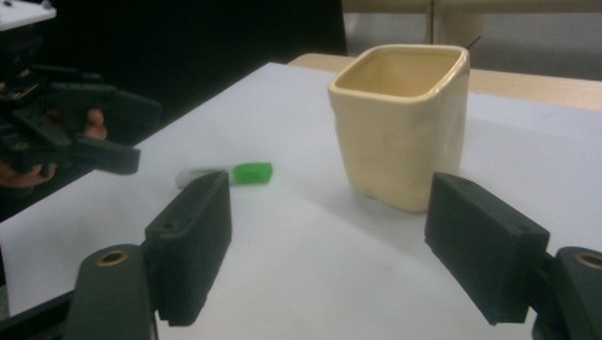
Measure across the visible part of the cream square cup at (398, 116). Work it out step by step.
Actual size ~ 13.4 cm
Edges: (398, 46), (398, 207)
Size in pixels = 207 - 46 = 161 px
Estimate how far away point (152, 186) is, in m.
0.39
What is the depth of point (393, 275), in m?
0.23
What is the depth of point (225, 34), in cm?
104.1
